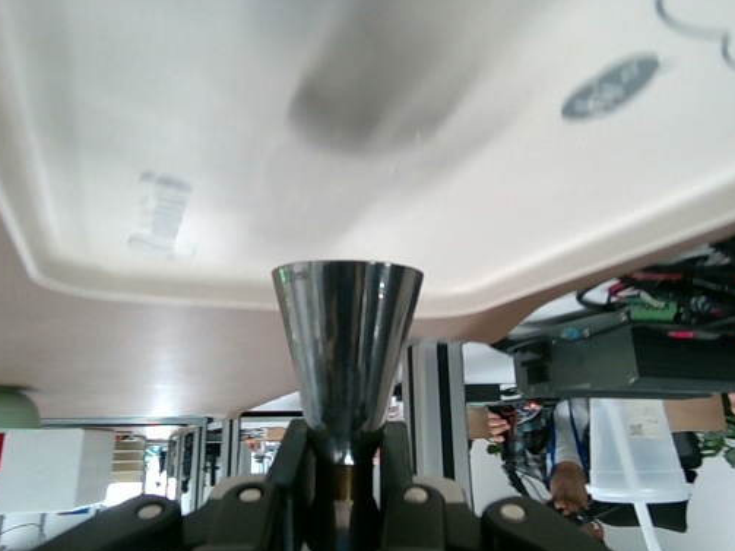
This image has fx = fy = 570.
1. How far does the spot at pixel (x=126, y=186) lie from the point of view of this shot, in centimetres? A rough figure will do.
18 cm.
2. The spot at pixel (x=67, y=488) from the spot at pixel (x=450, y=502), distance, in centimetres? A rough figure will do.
242 cm.
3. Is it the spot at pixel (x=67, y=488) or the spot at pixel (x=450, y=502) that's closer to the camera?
The spot at pixel (x=450, y=502).
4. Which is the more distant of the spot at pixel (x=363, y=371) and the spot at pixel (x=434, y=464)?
The spot at pixel (x=434, y=464).
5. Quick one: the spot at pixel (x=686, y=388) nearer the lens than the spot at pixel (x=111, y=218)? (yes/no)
No.
